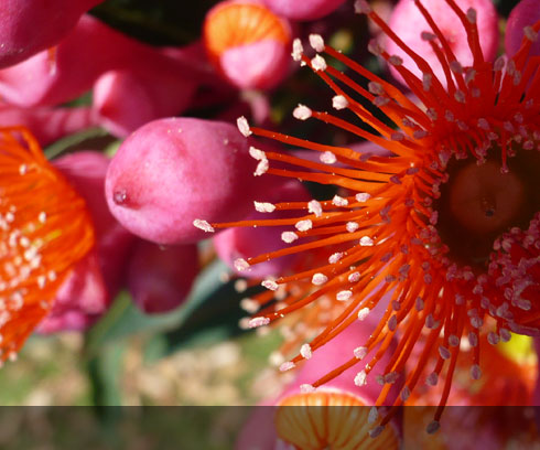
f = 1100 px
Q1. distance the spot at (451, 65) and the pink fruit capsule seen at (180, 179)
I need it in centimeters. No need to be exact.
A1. ~3 cm.

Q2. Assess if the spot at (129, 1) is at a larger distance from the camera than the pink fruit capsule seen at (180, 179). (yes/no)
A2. Yes.

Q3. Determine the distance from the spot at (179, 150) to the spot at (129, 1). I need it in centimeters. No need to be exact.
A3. ~4 cm.

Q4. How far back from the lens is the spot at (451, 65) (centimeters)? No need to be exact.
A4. ~13 cm.

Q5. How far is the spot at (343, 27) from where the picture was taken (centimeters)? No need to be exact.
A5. ~17 cm.

